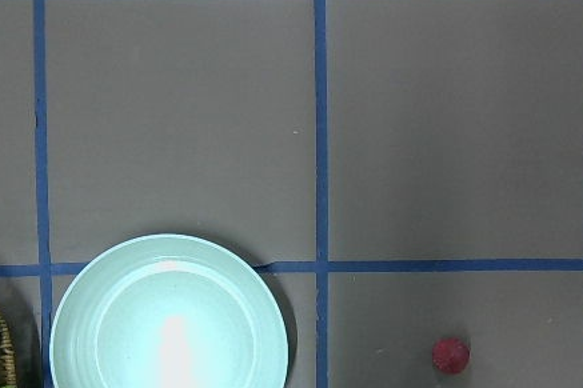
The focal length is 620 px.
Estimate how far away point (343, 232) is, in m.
0.530
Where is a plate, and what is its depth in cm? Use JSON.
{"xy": [168, 331], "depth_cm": 52.9}
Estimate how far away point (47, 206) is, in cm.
52.7
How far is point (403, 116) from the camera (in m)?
0.525
